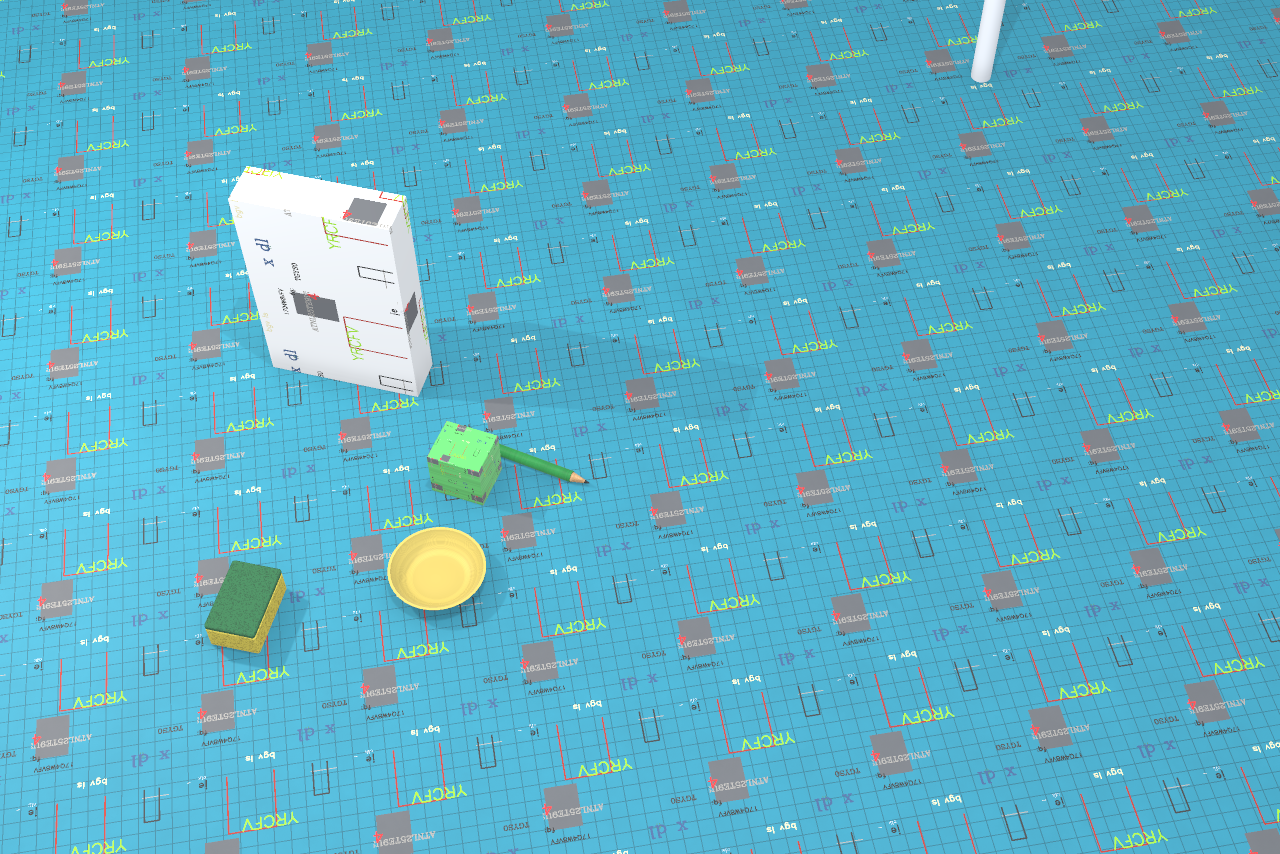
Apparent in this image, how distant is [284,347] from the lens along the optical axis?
7.024ft

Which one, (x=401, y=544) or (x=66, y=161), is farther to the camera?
(x=66, y=161)

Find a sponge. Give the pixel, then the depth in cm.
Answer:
(245,606), 192.4 cm

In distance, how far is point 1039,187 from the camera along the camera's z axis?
236.1 centimetres

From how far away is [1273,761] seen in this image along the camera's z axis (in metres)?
1.85

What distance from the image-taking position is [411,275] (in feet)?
6.65

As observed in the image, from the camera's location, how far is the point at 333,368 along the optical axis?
2149 millimetres

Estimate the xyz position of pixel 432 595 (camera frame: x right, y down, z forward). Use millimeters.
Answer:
(-232, 188, 1972)

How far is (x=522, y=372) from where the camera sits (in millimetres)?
2172

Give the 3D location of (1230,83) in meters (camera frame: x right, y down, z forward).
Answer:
(0.831, -0.484, 2.483)

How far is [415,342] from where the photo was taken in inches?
82.41

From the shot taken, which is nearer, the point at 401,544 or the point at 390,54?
the point at 401,544

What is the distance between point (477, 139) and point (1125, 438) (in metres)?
0.96

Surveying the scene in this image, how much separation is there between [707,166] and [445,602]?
2.492ft

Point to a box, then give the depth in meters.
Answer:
(464, 462), 2.007 meters

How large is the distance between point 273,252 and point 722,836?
81.9 cm

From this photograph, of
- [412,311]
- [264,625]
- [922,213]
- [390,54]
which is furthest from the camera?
[390,54]

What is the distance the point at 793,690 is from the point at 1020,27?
3.783 ft

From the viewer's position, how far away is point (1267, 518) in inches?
80.02
